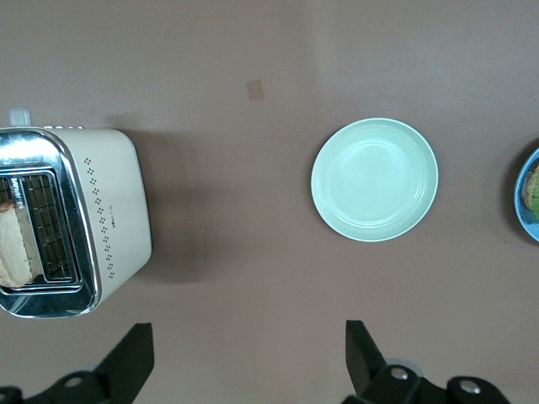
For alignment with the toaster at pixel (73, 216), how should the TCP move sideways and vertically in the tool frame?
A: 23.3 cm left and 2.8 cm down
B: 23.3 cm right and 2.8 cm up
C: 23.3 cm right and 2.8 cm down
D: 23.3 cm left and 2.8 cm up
D
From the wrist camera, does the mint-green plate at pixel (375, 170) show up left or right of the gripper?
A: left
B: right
B
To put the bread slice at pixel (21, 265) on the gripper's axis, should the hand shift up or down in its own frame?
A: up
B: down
B
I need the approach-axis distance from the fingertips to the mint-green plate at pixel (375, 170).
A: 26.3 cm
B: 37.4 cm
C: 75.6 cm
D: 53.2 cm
B
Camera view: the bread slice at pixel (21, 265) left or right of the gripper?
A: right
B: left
B
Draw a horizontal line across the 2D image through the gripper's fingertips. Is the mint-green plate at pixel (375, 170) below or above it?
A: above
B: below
A
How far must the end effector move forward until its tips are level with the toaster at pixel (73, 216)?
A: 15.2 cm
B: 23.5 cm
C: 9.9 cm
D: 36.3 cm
B
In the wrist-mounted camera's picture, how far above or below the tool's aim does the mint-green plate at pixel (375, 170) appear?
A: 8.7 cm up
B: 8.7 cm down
A
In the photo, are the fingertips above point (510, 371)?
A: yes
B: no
A
